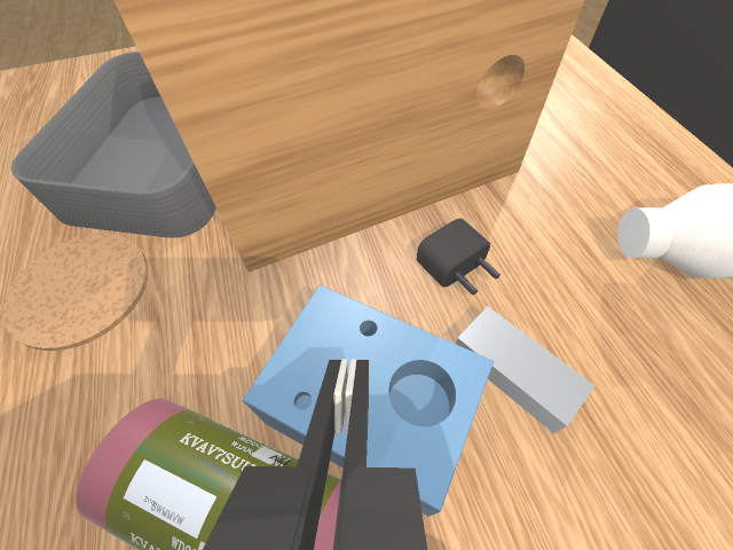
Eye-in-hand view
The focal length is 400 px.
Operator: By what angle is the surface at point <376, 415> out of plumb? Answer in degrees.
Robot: 90
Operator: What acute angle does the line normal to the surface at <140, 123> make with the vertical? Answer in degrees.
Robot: 0
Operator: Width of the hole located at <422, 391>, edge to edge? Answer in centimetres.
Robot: 2.9
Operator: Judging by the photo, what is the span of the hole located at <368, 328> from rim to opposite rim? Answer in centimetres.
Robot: 0.9
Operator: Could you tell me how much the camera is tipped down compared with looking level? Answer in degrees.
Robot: 57
